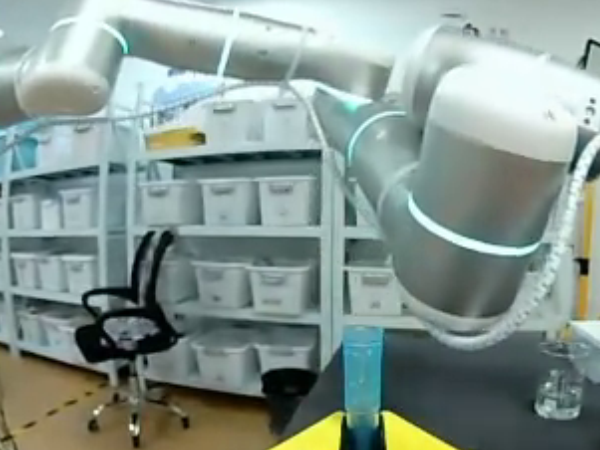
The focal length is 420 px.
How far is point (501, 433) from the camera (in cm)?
41.5
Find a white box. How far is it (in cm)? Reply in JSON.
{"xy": [288, 198], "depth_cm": 197.2}
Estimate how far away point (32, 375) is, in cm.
209.8
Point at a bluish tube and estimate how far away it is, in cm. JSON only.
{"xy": [363, 417], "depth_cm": 11.3}
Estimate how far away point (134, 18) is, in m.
0.418
